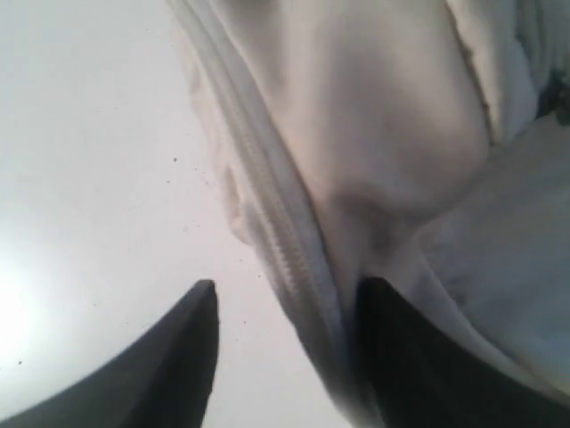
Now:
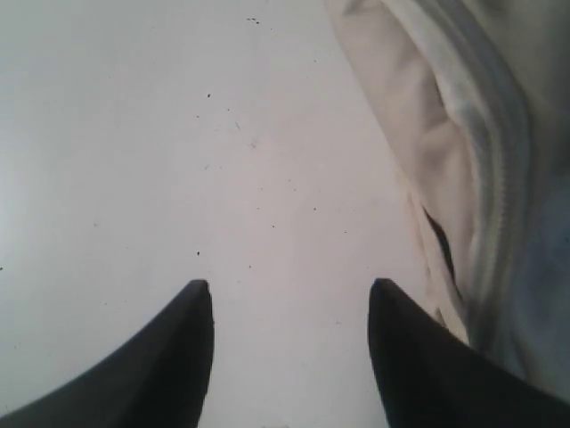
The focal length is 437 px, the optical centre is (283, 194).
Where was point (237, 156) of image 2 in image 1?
[213, 207]
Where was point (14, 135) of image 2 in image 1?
[12, 228]
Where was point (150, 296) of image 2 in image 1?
hidden
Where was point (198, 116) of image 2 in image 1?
[171, 175]
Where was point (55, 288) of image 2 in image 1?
[66, 372]
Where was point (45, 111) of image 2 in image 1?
[35, 199]
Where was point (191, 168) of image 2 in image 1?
[173, 228]
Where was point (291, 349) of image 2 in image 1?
[302, 403]
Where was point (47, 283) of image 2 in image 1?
[58, 369]
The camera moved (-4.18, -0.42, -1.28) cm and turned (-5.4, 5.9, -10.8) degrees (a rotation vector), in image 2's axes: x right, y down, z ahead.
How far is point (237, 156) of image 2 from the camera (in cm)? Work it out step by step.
Same point in image 1: (213, 207)
Lens distortion: small
Without the rotation = (213, 207) rotated by (5.4, -5.9, 10.8) degrees = (169, 148)
Parallax in x = 169 - 237 = -68 px
Pixels from centre = 169 - 283 = -114 px
Depth = (focal length * move right - pixels from centre * move ahead) / parallax = (437 * (-4.18) - (-114) * (-1.28)) / (-68) = (-1826.66 - 145.92) / (-68) = -1972.58 / (-68) = 29.0 cm
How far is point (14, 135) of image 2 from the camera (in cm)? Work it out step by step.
Same point in image 1: (12, 228)
Lens distortion: small
Without the rotation = (12, 228) rotated by (5.4, -5.9, 10.8) degrees = (-53, 128)
Parallax in x = -53 - 14 = -67 px
Pixels from centre = -53 - 283 = -336 px
Depth = (focal length * move right - pixels from centre * move ahead) / parallax = (437 * (-4.18) - (-336) * (-1.28)) / (-67) = (-1826.66 - 430.08) / (-67) = -2256.74 / (-67) = 33.7 cm
